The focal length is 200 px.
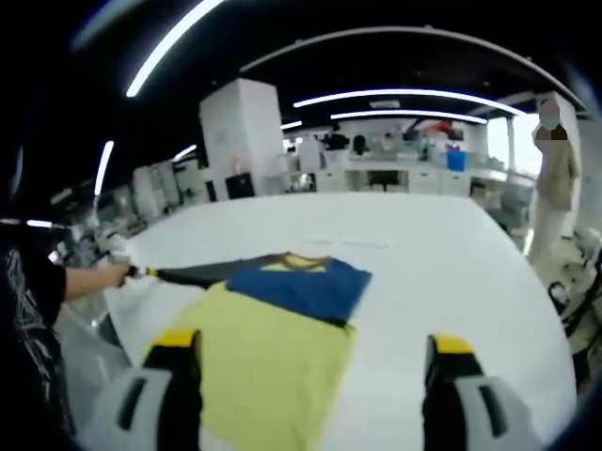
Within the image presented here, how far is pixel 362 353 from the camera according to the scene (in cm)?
24.6

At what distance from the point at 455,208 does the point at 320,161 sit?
2.033 m

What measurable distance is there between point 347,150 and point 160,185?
201.84 inches

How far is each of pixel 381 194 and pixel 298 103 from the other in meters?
4.569

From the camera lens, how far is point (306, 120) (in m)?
5.424

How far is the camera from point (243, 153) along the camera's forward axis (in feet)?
8.479

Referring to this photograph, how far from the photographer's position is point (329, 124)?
5360mm

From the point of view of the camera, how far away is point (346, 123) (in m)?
5.482

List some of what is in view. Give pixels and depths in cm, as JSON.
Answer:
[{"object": "yellow template", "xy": [268, 370], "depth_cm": 23.9}, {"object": "garment", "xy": [301, 287], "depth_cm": 40.3}]

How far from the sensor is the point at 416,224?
0.611 metres

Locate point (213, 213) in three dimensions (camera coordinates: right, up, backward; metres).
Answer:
(-0.627, 0.188, -1.192)

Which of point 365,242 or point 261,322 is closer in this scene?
point 261,322

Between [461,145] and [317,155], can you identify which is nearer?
[317,155]

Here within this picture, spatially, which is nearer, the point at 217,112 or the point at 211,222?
the point at 211,222

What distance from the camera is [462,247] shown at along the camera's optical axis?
0.430m

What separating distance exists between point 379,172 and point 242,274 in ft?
10.382

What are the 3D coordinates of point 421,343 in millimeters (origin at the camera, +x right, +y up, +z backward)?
(169, -152, -235)

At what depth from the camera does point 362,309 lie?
1.074 feet
